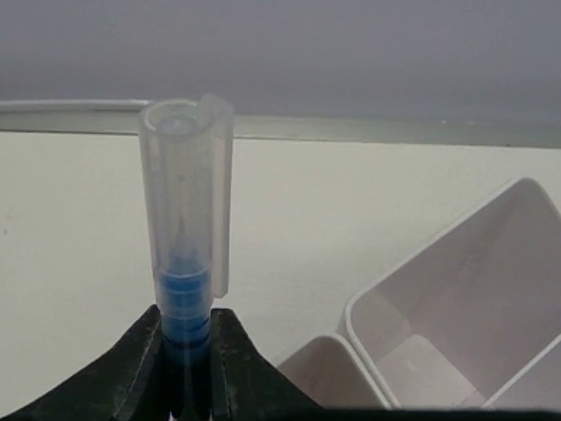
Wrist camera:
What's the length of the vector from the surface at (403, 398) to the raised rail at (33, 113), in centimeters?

It comes to 31.2 cm.

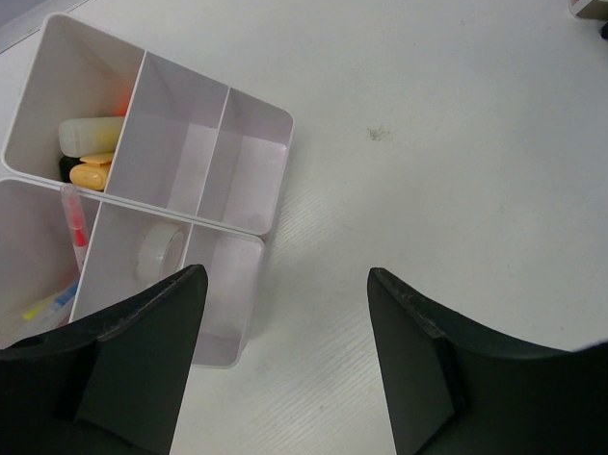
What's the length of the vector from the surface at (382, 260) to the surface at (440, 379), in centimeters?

It comes to 26.9 cm.

